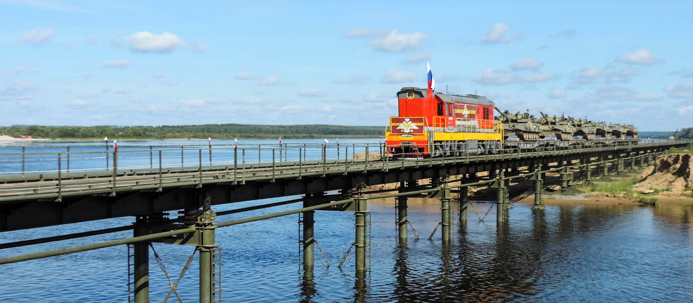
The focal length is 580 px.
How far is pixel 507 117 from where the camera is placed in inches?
2392

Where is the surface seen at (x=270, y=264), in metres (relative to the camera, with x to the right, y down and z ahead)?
(-4.59, 6.86, 34.91)

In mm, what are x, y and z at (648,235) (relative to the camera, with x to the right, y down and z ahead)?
(23725, 6574, 45219)

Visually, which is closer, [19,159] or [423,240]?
[19,159]

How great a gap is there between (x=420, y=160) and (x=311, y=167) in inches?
445

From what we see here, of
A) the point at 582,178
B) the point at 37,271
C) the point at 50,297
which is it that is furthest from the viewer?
the point at 582,178

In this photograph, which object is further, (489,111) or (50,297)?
(489,111)

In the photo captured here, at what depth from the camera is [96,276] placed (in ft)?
108

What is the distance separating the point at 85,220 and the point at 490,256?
88.2 ft

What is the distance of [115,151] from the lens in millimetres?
17562

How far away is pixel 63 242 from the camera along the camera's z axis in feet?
136

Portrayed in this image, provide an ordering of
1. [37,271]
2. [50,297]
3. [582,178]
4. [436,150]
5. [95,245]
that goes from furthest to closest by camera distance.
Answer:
[582,178] > [436,150] > [37,271] > [50,297] > [95,245]

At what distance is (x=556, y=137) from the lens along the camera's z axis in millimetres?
73750

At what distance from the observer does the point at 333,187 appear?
97.1 feet

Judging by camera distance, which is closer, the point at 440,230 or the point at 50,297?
the point at 50,297

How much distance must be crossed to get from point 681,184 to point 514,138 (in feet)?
80.3

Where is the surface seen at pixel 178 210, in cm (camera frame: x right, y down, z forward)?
(-690, 241, 2366)

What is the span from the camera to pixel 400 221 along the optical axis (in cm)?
4091

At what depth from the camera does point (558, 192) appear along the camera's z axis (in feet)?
233

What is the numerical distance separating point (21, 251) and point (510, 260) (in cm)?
3176

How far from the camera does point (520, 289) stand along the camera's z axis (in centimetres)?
3025

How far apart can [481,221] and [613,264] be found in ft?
57.0

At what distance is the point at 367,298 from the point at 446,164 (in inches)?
547
